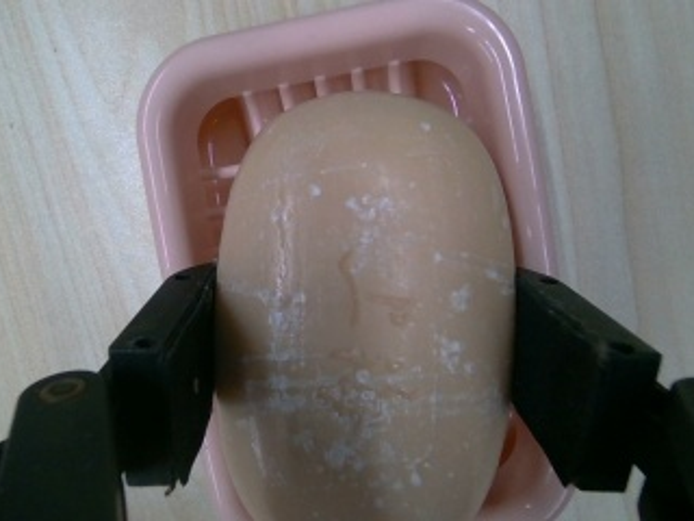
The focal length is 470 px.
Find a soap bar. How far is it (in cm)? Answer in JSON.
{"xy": [365, 283], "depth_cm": 7.1}
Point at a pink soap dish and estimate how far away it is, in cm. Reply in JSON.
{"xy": [428, 48], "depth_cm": 10.1}
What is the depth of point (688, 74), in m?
0.126
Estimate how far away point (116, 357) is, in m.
0.064
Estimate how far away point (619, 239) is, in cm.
13.1
